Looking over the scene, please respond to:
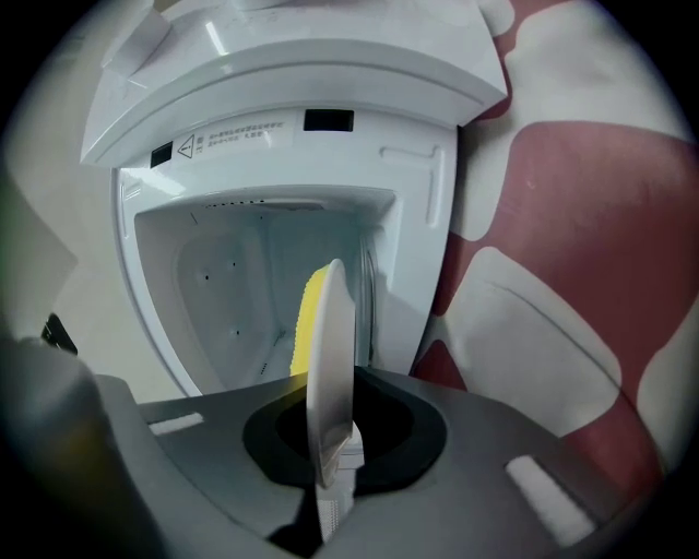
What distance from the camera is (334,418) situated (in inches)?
3.01

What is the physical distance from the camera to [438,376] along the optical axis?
0.110 meters

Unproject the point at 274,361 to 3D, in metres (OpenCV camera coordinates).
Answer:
(-0.158, 0.165, 0.309)

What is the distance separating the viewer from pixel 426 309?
4.03 inches

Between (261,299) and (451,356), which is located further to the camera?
(261,299)

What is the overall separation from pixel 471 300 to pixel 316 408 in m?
0.105

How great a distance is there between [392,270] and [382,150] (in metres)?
0.061

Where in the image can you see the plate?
(330, 361)

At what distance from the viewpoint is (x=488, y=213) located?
0.072 meters

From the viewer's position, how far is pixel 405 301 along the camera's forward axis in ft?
0.325

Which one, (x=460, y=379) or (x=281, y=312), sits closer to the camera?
(x=460, y=379)

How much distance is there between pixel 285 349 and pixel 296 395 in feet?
1.048

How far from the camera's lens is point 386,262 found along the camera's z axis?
0.334 feet

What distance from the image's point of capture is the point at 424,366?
0.131 meters

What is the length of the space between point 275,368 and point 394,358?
28.0 centimetres

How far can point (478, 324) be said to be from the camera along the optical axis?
7.9 cm

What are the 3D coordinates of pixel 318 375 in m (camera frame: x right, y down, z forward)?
(-0.016, 0.045, 0.075)

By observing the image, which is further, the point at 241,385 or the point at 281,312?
the point at 281,312

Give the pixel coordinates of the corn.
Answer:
(309, 318)
